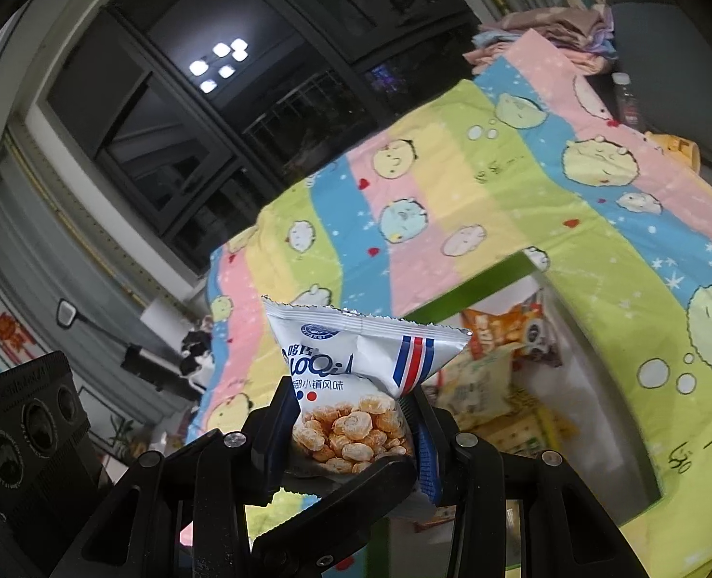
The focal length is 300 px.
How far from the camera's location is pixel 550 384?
221 millimetres

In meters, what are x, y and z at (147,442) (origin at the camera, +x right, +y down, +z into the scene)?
(-1.666, 1.200, 1.704)

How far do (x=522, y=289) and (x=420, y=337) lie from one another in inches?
10.19

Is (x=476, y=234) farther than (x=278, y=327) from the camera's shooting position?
Yes

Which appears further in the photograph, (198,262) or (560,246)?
(198,262)

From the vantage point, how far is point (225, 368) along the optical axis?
691mm

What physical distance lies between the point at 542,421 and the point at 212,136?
141.0 centimetres

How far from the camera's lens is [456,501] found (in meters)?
0.063

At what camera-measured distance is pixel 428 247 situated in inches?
20.54

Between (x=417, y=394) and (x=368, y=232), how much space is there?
564mm

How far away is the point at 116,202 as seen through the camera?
1.120 m

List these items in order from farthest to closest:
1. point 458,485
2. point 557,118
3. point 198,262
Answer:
point 198,262
point 557,118
point 458,485

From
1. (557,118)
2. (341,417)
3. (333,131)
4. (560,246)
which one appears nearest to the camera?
(341,417)

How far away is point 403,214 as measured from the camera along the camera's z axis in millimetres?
602

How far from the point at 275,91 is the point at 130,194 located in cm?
90.6

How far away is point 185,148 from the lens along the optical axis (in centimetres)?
110.1

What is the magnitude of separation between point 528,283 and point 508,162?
31.6 centimetres

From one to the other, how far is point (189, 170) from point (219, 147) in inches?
8.01

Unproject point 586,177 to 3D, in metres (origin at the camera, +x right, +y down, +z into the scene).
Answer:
(0.404, -0.204, 0.380)

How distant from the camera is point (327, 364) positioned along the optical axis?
0.093 metres

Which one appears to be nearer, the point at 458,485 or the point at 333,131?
the point at 458,485

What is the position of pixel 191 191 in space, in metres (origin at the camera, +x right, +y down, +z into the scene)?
(-0.776, -0.477, 1.213)

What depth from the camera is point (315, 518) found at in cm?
6.1
